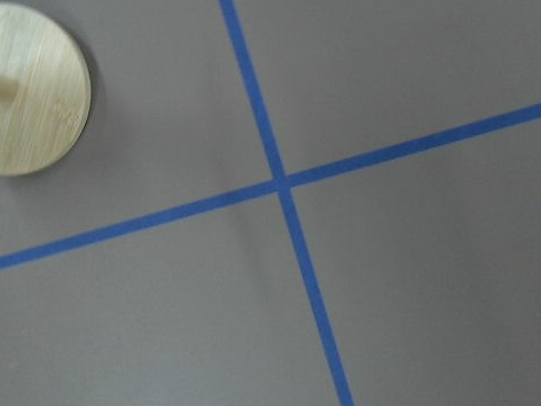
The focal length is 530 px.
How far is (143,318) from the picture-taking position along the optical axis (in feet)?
1.368

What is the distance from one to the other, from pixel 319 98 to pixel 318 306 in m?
0.155

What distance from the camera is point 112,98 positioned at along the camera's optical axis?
39.8cm

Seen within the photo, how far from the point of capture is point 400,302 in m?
0.396

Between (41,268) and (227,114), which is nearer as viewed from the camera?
(227,114)

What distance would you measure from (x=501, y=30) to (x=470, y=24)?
0.070 feet

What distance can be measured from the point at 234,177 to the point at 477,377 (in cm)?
23.3

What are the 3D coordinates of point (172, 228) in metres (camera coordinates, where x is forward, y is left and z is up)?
(0.406, 0.074, -0.020)

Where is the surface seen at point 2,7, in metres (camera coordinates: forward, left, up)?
(0.383, 0.194, 0.142)

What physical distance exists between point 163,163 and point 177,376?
16.7 centimetres

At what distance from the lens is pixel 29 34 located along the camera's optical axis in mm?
384

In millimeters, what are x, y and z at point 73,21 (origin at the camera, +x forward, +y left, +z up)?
(393, 146, 135)

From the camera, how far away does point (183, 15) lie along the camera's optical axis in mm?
385

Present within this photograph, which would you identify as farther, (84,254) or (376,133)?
(84,254)

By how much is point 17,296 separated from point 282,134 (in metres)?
0.246

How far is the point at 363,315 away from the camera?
40.0 cm

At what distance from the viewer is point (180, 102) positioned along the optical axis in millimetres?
393

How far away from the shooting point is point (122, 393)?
1.399 ft

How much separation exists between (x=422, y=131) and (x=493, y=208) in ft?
0.246

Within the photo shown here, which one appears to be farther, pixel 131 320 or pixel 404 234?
pixel 131 320

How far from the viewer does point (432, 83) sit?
1.230ft
